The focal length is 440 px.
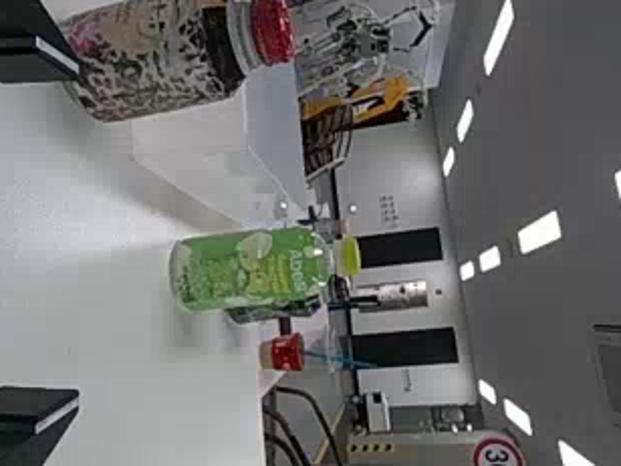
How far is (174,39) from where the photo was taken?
9.52 inches

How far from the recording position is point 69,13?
290 millimetres

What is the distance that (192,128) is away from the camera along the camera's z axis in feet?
1.095

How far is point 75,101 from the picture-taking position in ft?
0.925

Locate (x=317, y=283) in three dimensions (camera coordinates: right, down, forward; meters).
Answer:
(0.005, 0.042, 0.370)

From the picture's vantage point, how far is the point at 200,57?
0.246 meters

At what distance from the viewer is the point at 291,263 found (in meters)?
0.359

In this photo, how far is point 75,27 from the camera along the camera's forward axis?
0.250 m

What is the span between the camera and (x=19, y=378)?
215mm

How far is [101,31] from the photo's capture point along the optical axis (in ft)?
0.806

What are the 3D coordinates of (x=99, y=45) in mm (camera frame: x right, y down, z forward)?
(-122, -109, 246)
